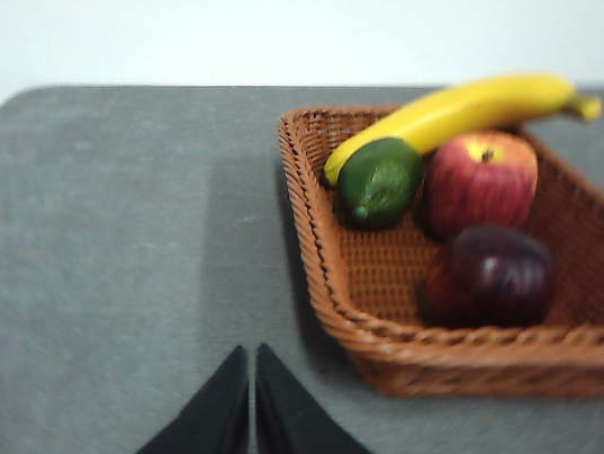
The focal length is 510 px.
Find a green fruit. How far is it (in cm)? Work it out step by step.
Pixel: (380, 179)
Opposite edges: (347, 161), (411, 203)
Apparent span = √((411 - 347)² + (203 - 161)²) = 77 px
Actual span ≈ 5.4 cm
Distance = focal length × actual span / apparent span = 510 × 5.4 / 77 = 35.8 cm
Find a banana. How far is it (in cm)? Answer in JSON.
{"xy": [499, 100], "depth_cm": 38.7}
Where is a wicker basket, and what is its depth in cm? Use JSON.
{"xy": [364, 275], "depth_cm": 32.5}
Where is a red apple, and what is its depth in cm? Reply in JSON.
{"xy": [480, 180], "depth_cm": 31.6}
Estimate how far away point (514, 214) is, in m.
0.324
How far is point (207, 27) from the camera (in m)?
0.662
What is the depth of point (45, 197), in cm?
42.8
